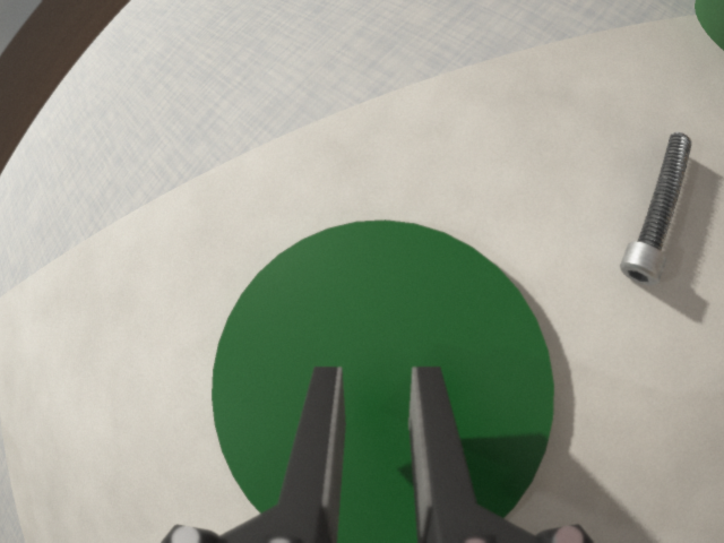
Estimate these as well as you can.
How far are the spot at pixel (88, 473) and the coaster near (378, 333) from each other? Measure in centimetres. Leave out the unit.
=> 14.7
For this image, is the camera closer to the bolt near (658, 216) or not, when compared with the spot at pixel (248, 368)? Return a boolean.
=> True
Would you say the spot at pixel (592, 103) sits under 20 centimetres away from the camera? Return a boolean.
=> True
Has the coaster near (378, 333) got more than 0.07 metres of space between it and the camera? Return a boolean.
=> True
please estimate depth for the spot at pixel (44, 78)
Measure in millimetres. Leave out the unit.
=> 1900
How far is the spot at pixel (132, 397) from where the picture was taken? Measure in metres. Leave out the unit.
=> 0.144
